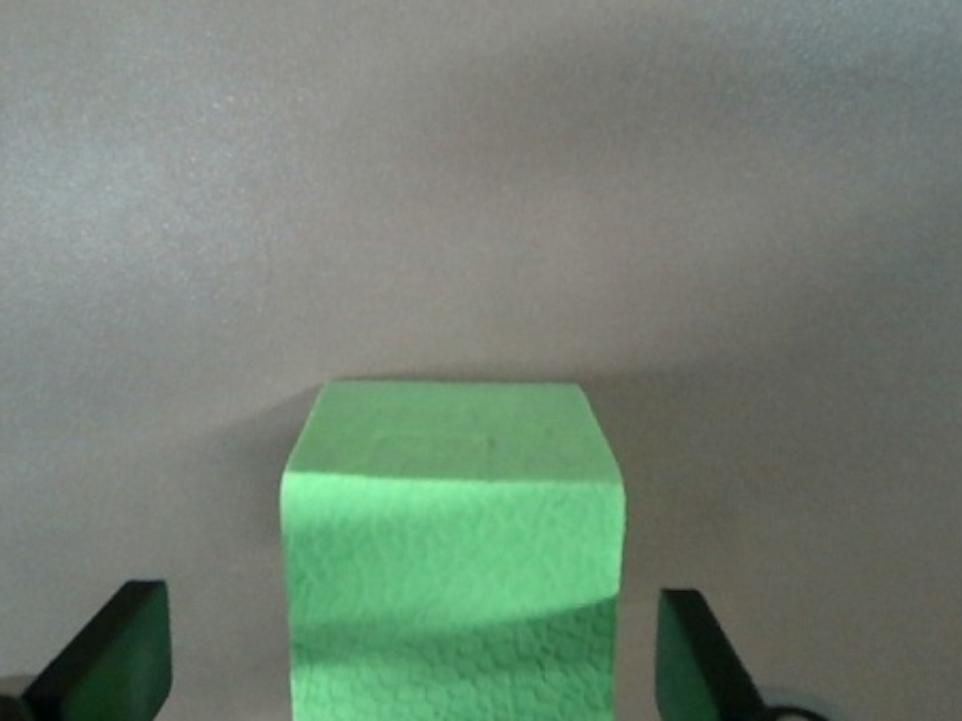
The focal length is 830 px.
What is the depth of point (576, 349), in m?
0.198
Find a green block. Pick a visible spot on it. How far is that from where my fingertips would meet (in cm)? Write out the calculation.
Where the fingertips would meet: pixel (414, 630), depth ≈ 16.4 cm
Green block: pixel (450, 597), depth ≈ 14.6 cm
Forward = object depth - fingertip depth = 14.6 - 16.4 = -1.8 cm
Right of the fingertips ≈ 0.7 cm
Down from the fingertips ≈ -1.3 cm
Distance = √(forward² + right² + down²) = √((-1.8)² + 0.7² + (-1.3)²) = 2.3 cm
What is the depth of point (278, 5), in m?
0.183
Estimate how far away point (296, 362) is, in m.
0.200
